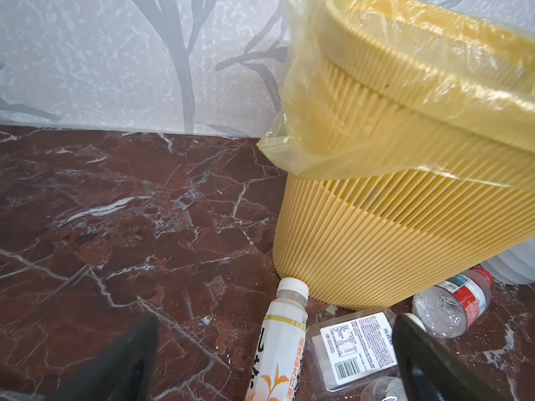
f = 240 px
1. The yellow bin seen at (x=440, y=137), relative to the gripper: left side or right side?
right
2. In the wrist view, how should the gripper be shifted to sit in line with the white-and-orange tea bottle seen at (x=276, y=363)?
right 4 mm and down 157 mm
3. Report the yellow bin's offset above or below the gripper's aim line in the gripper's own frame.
up 56 mm
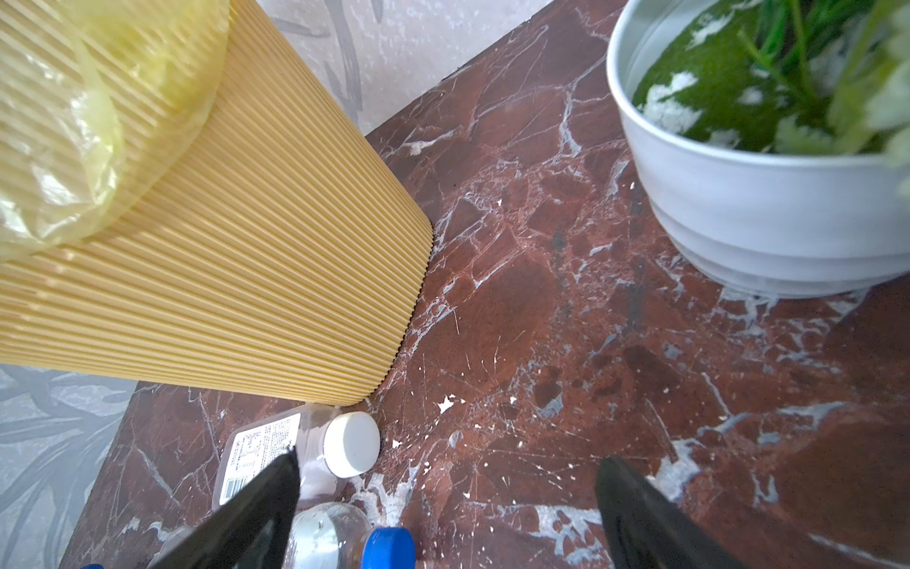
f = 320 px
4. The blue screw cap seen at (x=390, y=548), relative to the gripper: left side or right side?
left
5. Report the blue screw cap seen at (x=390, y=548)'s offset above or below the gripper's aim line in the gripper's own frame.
down 116 mm
